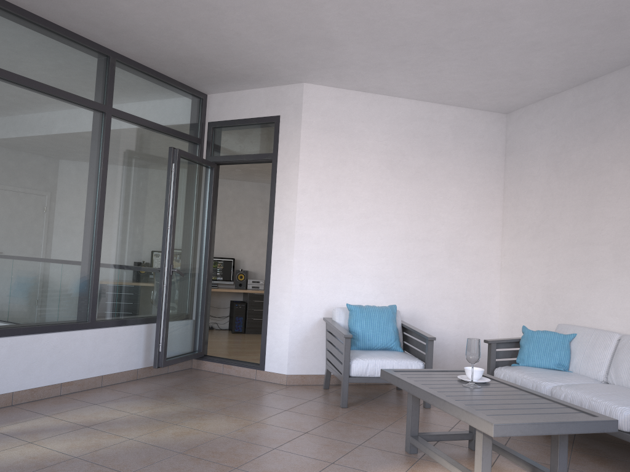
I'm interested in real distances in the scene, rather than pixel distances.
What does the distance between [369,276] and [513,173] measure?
1911 mm

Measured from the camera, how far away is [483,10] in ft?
11.9

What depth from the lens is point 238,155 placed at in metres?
5.59

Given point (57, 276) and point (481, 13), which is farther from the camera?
point (57, 276)

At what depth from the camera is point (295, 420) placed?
3.99m

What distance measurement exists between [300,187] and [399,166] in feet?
3.52

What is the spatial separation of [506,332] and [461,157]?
1.89m

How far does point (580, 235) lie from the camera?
479 centimetres

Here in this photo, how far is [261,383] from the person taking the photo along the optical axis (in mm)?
5166

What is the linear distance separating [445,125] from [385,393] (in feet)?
9.16

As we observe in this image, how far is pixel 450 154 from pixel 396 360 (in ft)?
7.68

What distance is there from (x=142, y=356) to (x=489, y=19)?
405 centimetres

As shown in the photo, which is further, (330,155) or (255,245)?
(255,245)

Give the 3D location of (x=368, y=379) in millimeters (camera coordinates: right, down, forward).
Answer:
(436, 1178, 4475)

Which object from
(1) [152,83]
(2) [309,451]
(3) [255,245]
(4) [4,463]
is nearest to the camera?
(4) [4,463]

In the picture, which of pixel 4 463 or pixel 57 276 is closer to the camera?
pixel 4 463

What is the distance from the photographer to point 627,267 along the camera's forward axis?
4292mm

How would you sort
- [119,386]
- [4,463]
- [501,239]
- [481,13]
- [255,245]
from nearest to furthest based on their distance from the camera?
[4,463] → [481,13] → [119,386] → [501,239] → [255,245]

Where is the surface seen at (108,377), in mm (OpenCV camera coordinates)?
(-1788, 1223, 4726)

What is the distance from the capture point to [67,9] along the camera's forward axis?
3.97 metres

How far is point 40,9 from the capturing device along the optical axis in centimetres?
400

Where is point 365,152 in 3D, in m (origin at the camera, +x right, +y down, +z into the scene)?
(0.51, -0.84, 5.44)

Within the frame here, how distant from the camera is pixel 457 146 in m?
5.75
